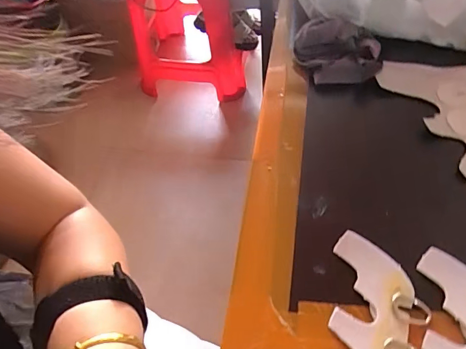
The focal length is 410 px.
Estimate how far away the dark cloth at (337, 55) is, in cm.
44.2
